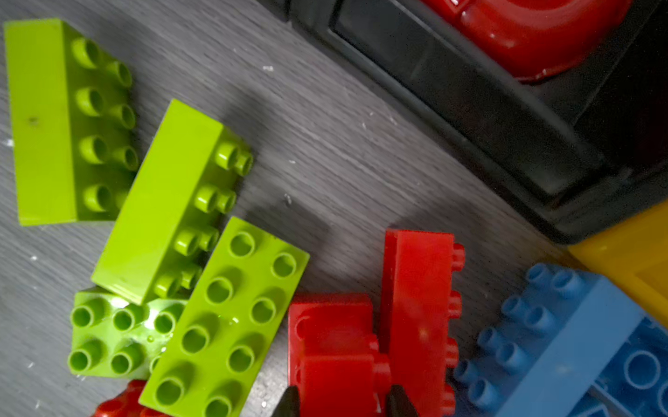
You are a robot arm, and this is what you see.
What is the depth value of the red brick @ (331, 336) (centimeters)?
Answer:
Depth: 9.5 cm.
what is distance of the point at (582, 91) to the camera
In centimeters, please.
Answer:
Roughly 12.9 cm from the viewpoint.
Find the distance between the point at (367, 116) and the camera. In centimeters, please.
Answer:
13.5 cm or so.
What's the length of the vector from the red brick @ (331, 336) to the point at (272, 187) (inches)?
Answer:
I'd say 2.6 in.
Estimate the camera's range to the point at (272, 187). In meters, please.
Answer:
The camera is 0.136 m from the point at (272, 187).
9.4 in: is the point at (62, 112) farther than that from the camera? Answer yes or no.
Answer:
No
